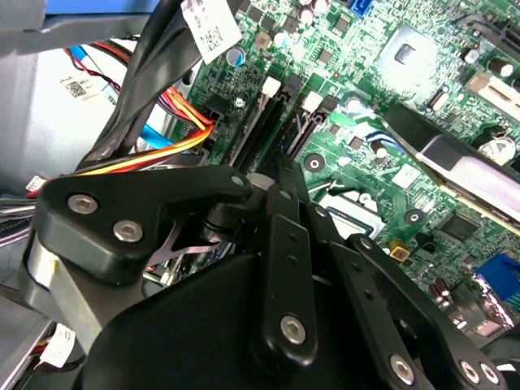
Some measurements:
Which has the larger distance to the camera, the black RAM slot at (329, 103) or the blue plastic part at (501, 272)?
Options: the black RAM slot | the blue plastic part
the blue plastic part
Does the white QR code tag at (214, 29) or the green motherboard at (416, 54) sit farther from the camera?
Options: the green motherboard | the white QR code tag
the green motherboard
